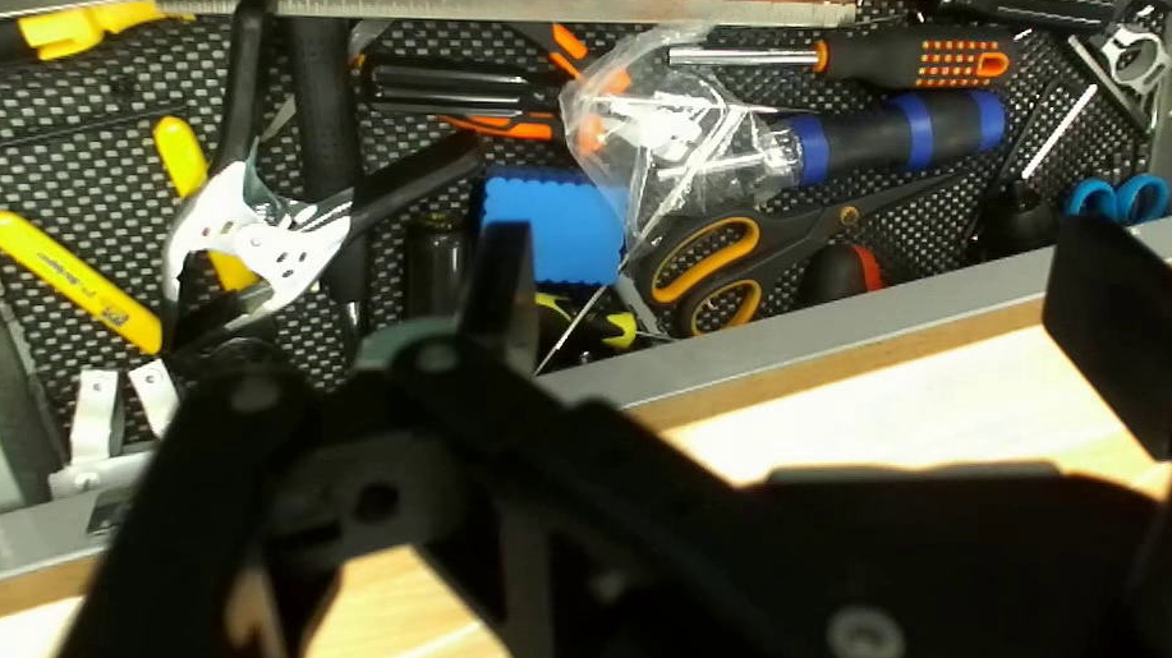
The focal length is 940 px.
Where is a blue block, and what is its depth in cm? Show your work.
Location: (545, 197)
Edge pixels: (549, 281), (556, 168)
Size in the image = √((556 − 549)² + (281 − 168)²) = 113 px
Actual size ≈ 5.1 cm
Depth = focal length × actual size / size in the image = 940 × 5.1 / 113 = 42.4 cm
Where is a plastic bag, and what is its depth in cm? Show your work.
Location: (665, 139)
Edge pixels: (620, 42), (709, 209)
Size in the image = √((709 − 620)² + (209 − 42)²) = 189 px
Actual size ≈ 9.1 cm
Depth = focal length × actual size / size in the image = 940 × 9.1 / 189 = 45.3 cm
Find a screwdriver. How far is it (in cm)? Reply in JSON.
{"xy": [902, 56], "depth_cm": 45.5}
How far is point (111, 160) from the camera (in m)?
0.365
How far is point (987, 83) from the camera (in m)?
0.491
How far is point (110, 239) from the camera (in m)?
0.376
